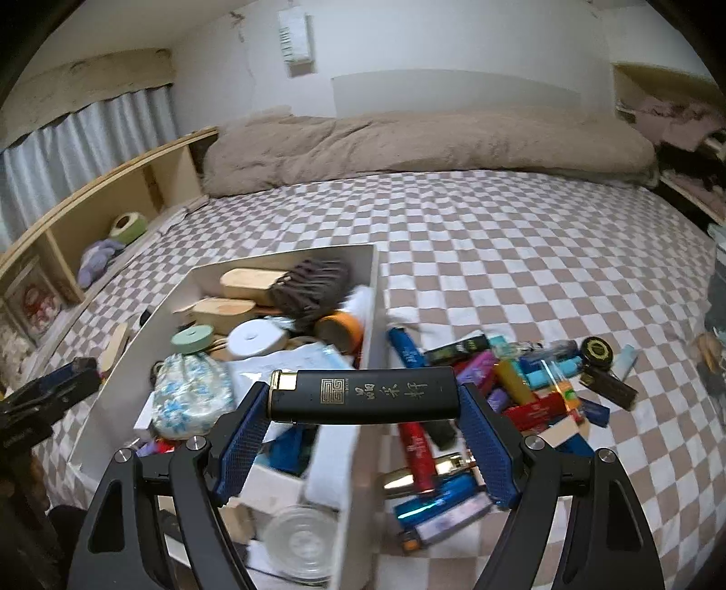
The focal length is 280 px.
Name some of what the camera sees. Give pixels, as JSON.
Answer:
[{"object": "box", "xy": [363, 291]}]

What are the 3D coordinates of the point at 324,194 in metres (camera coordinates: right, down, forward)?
(-0.121, -0.355, 0.781)

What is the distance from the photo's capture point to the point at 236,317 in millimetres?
267

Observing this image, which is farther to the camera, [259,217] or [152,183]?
[152,183]

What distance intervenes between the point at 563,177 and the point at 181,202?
1.545m

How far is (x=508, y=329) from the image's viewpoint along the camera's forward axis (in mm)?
316

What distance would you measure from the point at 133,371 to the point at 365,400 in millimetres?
281

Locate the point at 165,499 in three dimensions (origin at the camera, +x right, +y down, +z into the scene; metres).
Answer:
(-0.148, 0.138, 0.132)

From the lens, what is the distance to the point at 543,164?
0.708 m

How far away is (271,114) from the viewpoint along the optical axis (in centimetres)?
91.7

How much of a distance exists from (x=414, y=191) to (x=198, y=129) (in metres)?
1.239

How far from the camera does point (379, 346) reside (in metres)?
0.242

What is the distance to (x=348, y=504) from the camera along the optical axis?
11.0cm

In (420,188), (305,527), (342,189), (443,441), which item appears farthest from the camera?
(342,189)

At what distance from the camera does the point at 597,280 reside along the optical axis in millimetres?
351

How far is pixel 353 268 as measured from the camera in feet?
1.013

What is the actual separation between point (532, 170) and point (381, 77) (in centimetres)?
72.2

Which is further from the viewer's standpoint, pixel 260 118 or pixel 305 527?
pixel 260 118
